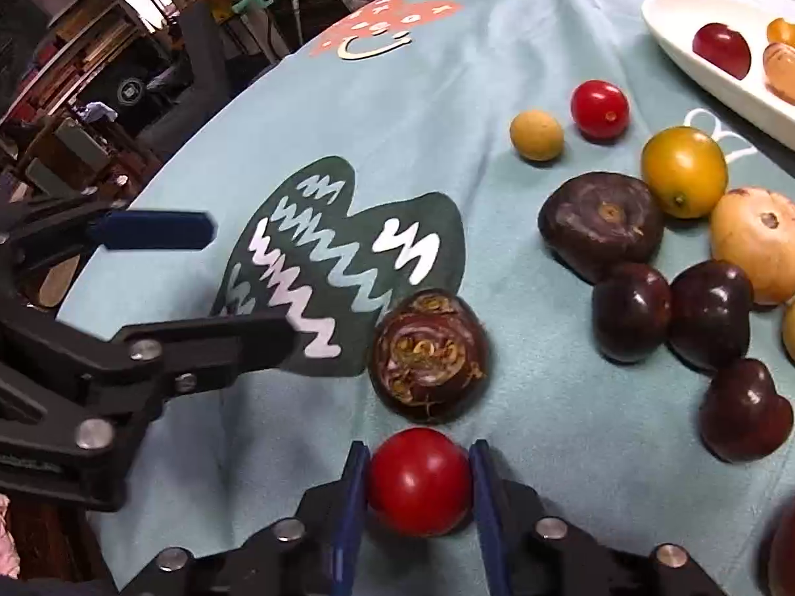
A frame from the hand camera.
Width across the ridged dark-brown fruit near <431, 356>, please. Measure in m.
It's about 0.039 m across.
From this vantage point, how far off is the small red tomato near <419, 481>, in m?
The depth is 0.102 m.
Which sits closer to the camera, the table near <270, 120> or the ridged dark-brown fruit near <431, 356>, in this frame?
The ridged dark-brown fruit is nearer.
Give an estimate of the distance between the ridged dark-brown fruit near <431, 356> and the small red tomato near <419, 481>. Measure in m.
Estimated: 0.038 m.
